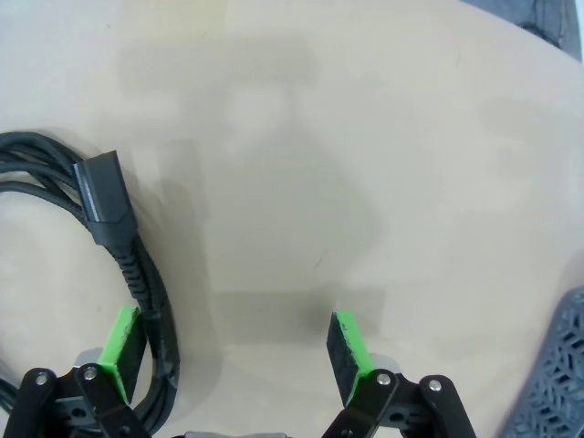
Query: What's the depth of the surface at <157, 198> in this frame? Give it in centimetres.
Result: 12.8 centimetres
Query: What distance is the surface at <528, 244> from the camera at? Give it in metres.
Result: 0.167 metres
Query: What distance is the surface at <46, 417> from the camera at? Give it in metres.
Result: 0.061 metres
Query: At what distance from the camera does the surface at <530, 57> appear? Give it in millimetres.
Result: 137 millimetres
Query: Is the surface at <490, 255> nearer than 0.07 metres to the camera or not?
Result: No
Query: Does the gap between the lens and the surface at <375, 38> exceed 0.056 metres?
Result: Yes
